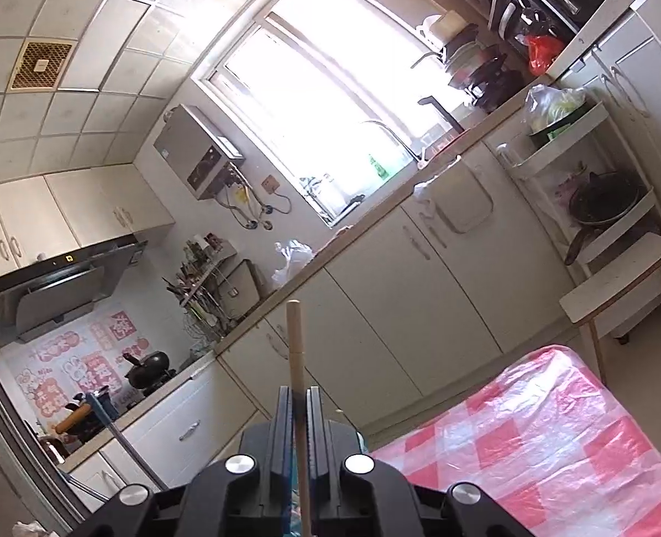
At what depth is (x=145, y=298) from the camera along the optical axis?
2.070 meters

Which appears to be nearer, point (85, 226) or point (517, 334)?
point (517, 334)

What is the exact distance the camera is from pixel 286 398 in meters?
0.108

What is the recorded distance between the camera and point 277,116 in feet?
6.106

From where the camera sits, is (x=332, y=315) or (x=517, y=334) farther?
(x=332, y=315)

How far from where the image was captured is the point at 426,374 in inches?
49.86

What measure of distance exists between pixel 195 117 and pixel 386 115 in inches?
42.25

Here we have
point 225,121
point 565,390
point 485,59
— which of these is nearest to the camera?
point 565,390

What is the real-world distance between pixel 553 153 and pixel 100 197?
2.254 meters

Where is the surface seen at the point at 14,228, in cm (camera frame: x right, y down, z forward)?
(-158.5, -28.1, 116.5)

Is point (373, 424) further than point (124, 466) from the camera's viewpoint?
Yes

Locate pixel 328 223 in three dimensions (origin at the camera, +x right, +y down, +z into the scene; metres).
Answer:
(-0.012, -0.247, 1.857)

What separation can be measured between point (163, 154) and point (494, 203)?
1847mm

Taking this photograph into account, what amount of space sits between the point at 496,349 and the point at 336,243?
72.0 centimetres

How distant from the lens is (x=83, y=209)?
160.1cm

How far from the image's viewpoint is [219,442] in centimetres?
129.1

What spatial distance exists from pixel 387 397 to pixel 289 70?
183.4cm

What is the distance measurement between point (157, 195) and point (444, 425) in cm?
231.4

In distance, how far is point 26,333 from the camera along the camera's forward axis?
1.253 m

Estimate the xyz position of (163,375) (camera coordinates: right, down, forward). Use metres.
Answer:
(-0.835, 0.525, 1.500)

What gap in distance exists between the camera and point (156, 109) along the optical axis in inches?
75.51

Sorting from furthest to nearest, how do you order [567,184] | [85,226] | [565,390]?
[85,226] > [567,184] > [565,390]

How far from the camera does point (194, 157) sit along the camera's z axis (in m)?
1.800
